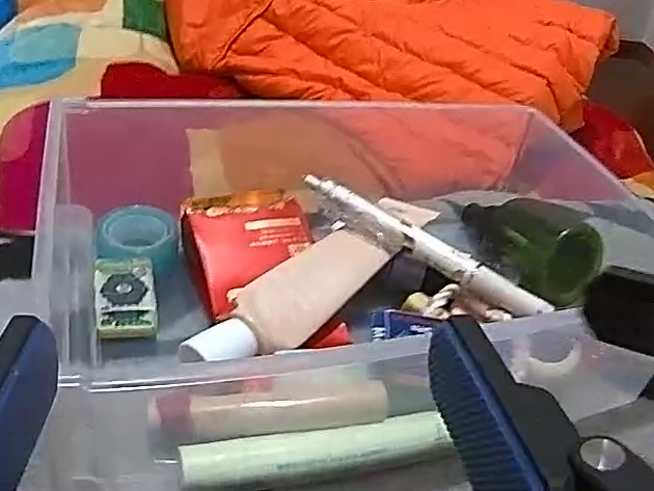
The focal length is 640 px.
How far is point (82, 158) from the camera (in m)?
0.287
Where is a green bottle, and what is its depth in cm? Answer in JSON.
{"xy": [540, 247], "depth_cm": 27.0}
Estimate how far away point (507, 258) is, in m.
0.293
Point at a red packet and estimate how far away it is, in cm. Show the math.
Location: (245, 242)
Edge pixels: (189, 265), (307, 221)
Size in pixels = sqrt((307 - 189)**2 + (265 - 221)**2) = 126 px
Physical size ~ 5.9 cm
Depth = focal length * physical size / size in pixels = 640 * 5.9 / 126 = 30.0 cm
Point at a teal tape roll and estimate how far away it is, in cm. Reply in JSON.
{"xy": [135, 234], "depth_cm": 28.7}
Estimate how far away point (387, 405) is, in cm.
18.1
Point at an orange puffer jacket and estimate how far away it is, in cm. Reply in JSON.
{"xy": [379, 20], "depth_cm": 62.3}
